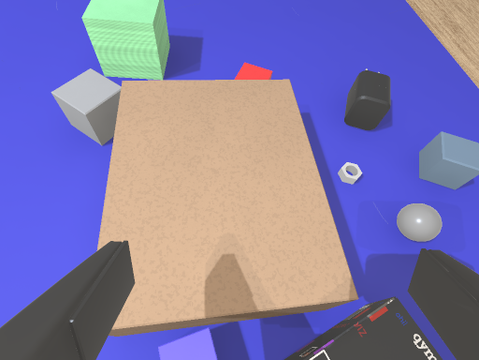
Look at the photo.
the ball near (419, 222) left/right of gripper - right
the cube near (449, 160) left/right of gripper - right
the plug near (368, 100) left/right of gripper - right
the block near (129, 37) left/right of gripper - left
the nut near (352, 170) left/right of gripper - right
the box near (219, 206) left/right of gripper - left
